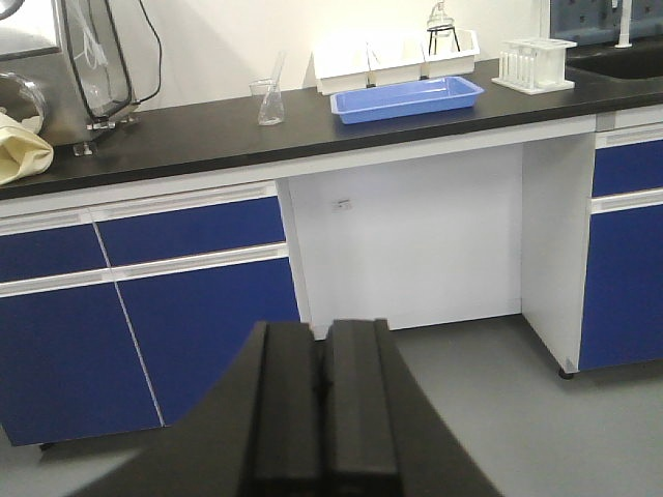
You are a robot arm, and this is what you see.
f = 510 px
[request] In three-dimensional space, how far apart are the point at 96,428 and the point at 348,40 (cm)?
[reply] 132.7 cm
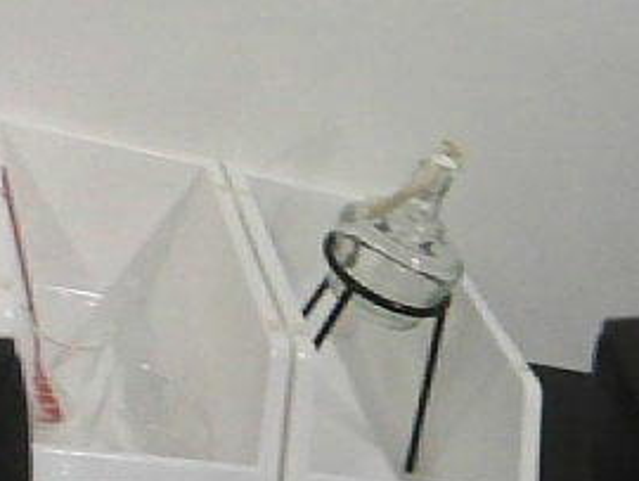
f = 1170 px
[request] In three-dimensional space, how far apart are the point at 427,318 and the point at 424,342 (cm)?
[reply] 1.5 cm
